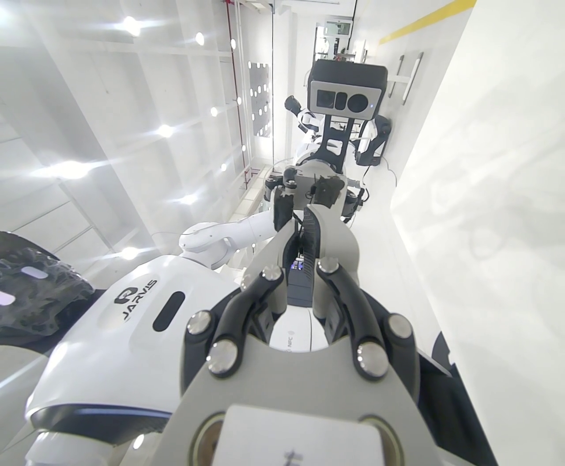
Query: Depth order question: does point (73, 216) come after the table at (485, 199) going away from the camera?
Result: yes
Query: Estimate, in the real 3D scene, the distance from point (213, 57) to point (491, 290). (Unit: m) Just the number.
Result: 7.92
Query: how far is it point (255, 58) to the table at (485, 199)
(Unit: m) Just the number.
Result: 8.99
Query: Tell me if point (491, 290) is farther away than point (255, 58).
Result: no
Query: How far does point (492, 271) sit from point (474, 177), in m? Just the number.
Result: 0.15
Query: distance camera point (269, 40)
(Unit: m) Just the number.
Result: 6.72
